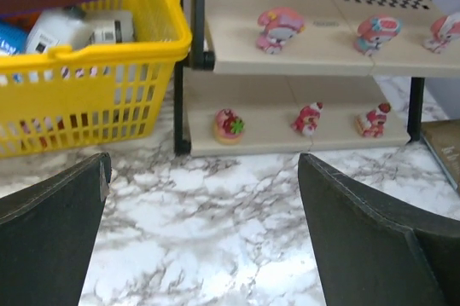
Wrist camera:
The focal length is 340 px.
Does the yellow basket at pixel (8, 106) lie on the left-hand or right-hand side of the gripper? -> Left
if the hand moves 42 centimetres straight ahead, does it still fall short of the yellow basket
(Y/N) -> N
